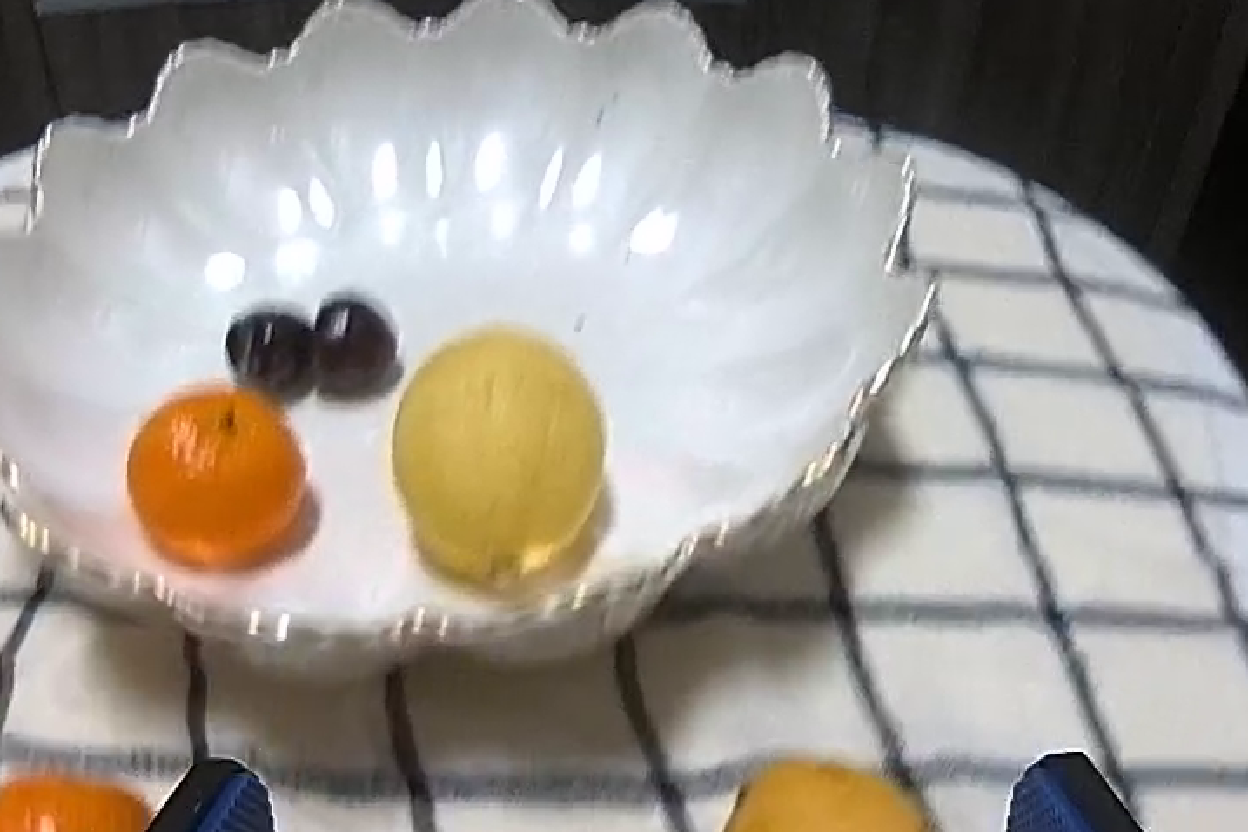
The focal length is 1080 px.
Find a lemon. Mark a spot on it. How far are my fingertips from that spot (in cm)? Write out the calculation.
Where the fingertips would meet: at (648, 771), depth ~ 12.9 cm
Lemon: at (500, 416), depth ~ 25.1 cm
Ahead = object depth - fingertip depth = 25.1 - 12.9 = 12.2 cm
Right of the fingertips ~ -3.4 cm
Down from the fingertips ~ -5.0 cm
Straight-line distance = sqrt(ahead**2 + right**2 + down**2) = sqrt(12.2**2 + (-3.4)**2 + (-5.0)**2) = 13.6 cm
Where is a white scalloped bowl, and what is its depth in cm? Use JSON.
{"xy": [684, 220], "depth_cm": 36.9}
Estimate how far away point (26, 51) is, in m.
0.766
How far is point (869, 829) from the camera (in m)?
0.207
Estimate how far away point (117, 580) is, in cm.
20.9
